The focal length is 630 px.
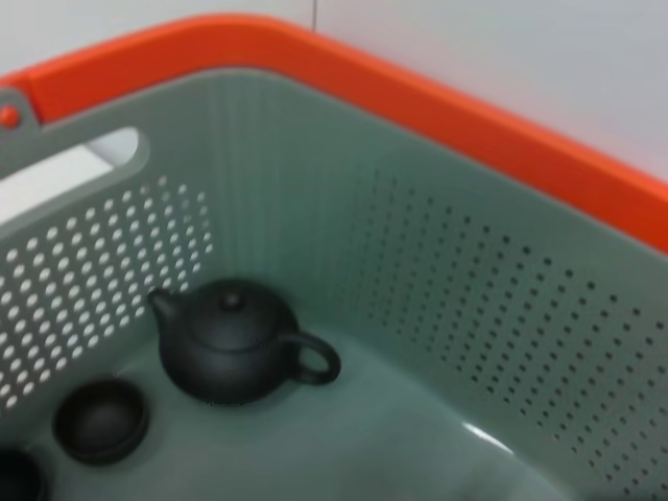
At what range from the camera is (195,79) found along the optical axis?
0.31 meters

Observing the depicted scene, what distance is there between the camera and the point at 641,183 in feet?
0.80

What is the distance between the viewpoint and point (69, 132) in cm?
27.9

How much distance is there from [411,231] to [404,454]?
13.2cm

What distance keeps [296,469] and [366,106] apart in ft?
0.66

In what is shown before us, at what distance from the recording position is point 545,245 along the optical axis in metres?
0.28

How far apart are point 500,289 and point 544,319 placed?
2.4 cm

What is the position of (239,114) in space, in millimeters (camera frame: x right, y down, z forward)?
(-53, -73, 333)

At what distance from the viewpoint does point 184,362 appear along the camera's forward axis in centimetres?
35.5

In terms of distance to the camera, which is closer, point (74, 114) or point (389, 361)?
point (74, 114)

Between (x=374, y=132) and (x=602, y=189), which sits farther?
(x=374, y=132)

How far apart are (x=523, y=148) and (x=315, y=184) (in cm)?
12.1

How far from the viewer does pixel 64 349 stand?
0.34 meters

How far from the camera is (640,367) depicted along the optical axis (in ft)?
0.93

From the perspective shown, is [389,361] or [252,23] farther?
[389,361]

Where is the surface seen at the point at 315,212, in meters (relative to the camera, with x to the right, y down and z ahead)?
(-0.014, -0.023, 0.356)

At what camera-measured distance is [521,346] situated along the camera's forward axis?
32.1 cm
